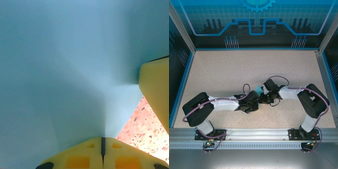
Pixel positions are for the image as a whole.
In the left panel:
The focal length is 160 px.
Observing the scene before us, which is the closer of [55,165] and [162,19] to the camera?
[55,165]

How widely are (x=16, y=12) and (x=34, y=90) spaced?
33 millimetres

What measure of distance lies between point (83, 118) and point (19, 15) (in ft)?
0.184

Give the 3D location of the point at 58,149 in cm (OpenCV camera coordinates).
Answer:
(-1.4, 3.5, 8.5)

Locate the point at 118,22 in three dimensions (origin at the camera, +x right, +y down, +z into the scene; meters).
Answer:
(0.017, -0.031, 0.079)

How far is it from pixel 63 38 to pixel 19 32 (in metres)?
0.017

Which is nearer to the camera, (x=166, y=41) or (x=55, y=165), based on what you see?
(x=55, y=165)

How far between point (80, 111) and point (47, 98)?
0.062 feet

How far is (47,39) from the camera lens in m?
0.071

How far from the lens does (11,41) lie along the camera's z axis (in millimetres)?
67

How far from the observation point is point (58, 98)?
0.257 ft

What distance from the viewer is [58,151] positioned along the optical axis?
0.086 meters

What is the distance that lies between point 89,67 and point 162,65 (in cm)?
3.5

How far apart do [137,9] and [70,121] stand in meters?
0.069

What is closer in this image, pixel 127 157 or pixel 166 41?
pixel 127 157

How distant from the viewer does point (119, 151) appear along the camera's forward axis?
0.070m

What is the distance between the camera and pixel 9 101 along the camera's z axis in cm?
7.2

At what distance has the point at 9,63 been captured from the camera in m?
0.068

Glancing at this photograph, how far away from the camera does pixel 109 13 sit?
7.6 centimetres

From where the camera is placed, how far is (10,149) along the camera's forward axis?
7.7cm

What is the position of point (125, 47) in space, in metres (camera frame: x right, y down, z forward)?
(0.022, -0.020, 0.083)
